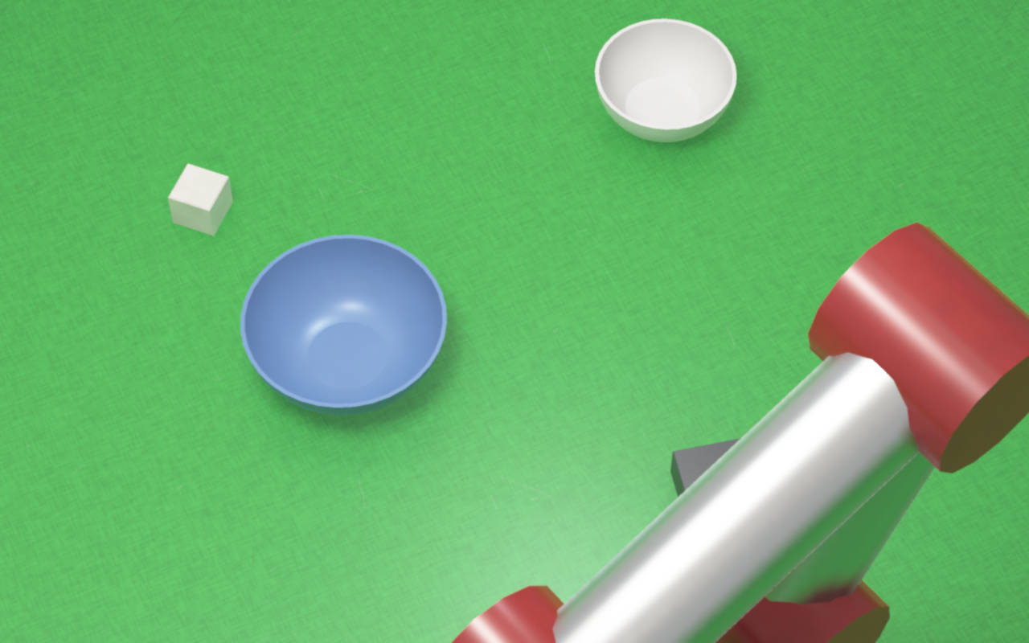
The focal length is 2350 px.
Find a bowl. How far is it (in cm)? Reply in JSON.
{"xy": [343, 324], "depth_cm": 177.4}
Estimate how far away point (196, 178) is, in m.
1.810
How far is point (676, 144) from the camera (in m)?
1.873
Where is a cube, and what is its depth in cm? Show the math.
Location: (200, 199)
Opposite edges: (191, 227), (210, 170)
Span in pixels = √((210 − 191)² + (227 − 170)²) = 60 px
Actual span ≈ 4.7 cm
Distance from the camera = focal length × actual span ÷ span in pixels = 2350 × 4.7 ÷ 60 = 184.1 cm
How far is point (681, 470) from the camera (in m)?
1.676
